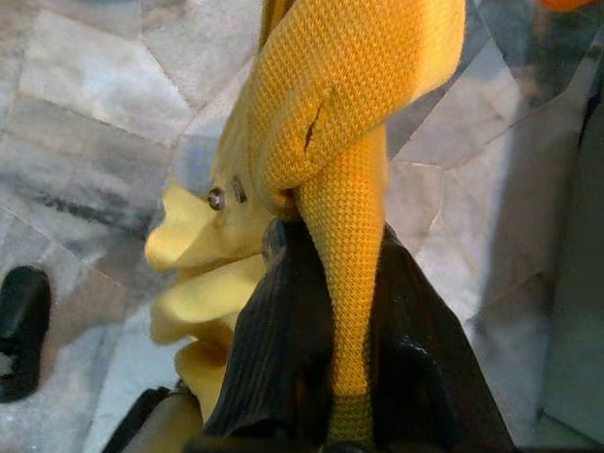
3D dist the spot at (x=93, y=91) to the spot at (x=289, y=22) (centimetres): 72.1
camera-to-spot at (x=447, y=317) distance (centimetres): 6.1
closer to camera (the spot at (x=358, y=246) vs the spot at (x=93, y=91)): spot at (x=358, y=246)
